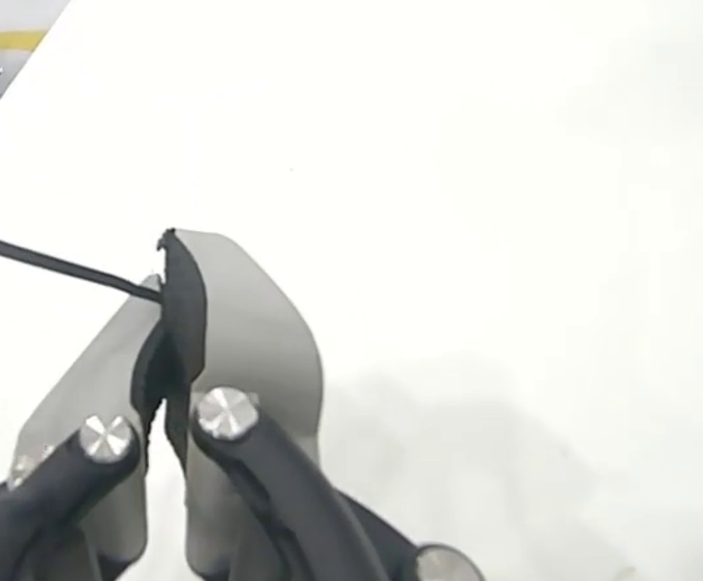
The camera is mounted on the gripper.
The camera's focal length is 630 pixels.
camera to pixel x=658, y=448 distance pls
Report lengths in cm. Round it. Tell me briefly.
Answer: Pixel x=658, y=448 is at a depth of 19 centimetres.
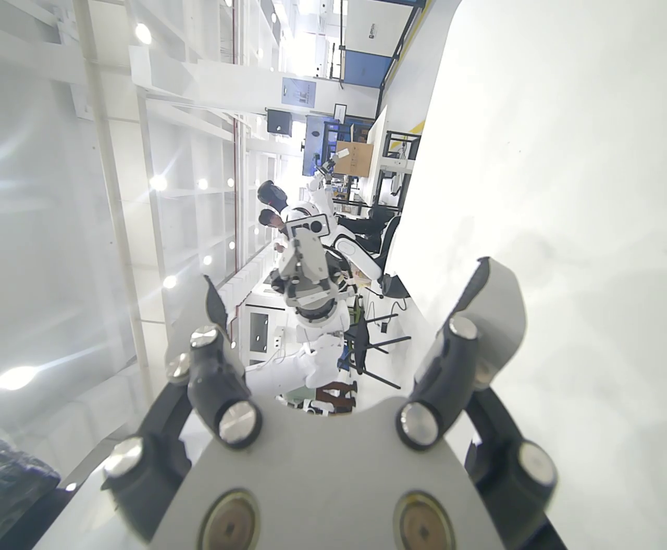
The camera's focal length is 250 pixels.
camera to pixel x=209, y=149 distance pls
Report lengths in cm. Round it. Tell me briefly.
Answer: Pixel x=209, y=149 is at a depth of 446 centimetres.
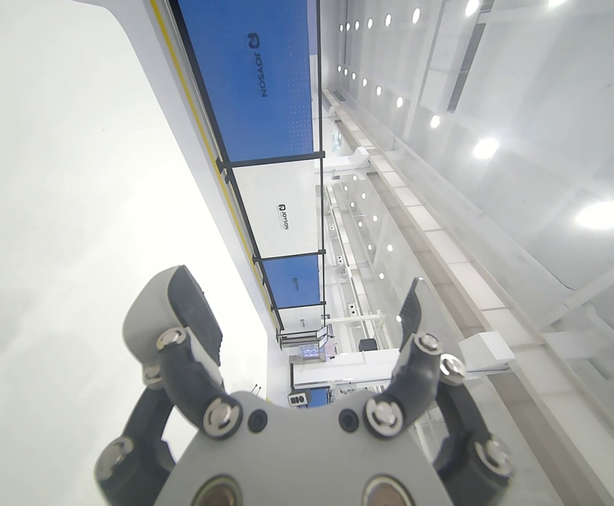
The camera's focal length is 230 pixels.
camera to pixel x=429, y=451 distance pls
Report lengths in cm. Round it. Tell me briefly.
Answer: Pixel x=429, y=451 is at a depth of 361 centimetres.
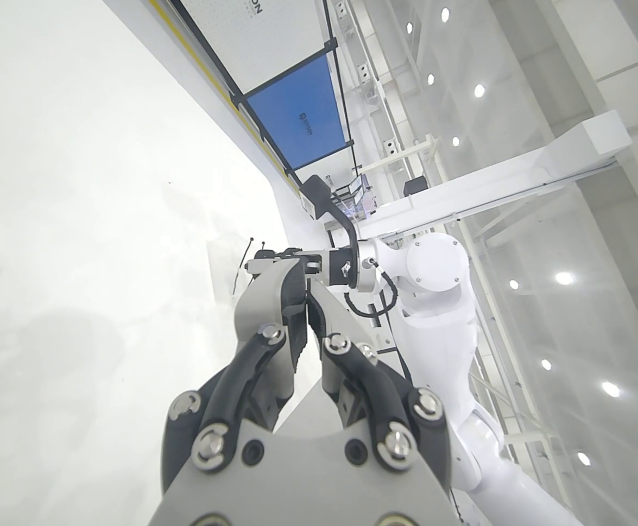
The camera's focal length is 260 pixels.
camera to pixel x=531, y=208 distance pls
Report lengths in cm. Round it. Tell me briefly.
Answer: Pixel x=531, y=208 is at a depth of 312 centimetres.
